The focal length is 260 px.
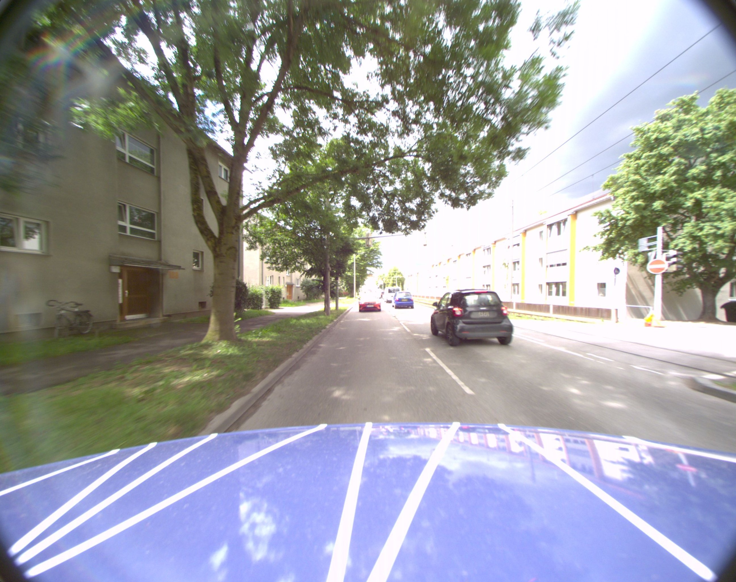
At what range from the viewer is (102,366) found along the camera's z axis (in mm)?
5510

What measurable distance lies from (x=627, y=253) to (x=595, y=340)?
10970 mm

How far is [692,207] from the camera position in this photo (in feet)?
39.9

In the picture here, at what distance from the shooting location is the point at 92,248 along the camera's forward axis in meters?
8.66

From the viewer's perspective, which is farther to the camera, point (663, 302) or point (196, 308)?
point (663, 302)

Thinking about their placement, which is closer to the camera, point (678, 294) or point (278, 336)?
point (278, 336)

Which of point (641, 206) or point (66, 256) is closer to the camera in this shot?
point (66, 256)

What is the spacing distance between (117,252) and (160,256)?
162 centimetres

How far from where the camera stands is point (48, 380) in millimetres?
4752

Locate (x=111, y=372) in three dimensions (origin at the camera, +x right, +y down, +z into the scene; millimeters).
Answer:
(-4627, 1415, 4641)

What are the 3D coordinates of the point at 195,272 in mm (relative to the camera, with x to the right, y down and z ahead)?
(-8787, -1099, 13049)

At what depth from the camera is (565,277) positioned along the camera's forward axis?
21562 mm

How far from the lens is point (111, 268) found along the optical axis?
363 inches

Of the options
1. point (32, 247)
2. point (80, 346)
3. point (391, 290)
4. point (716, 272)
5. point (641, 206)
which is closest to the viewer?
point (80, 346)

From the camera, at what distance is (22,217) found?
23.0 ft

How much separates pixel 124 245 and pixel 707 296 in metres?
28.1

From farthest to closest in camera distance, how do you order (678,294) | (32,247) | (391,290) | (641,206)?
(391,290), (678,294), (641,206), (32,247)

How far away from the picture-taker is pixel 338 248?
14772 mm

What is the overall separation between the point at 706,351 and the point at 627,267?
43.6ft

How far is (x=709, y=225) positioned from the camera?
1125cm

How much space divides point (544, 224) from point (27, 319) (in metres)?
32.5

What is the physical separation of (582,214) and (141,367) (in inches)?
1075

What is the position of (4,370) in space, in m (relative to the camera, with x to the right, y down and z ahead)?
(-7.04, 1.48, 4.99)
